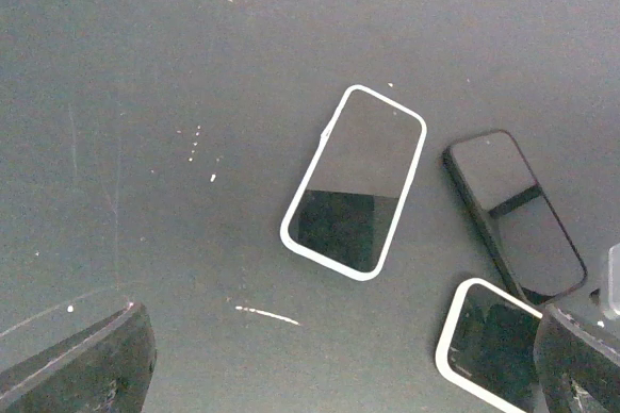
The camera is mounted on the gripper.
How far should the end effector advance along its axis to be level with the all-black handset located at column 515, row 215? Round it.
That'd be 24 cm.
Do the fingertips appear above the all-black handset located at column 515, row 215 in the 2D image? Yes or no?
No.
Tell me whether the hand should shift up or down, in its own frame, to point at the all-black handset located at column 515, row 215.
You'd move down.
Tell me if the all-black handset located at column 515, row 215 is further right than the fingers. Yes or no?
Yes.
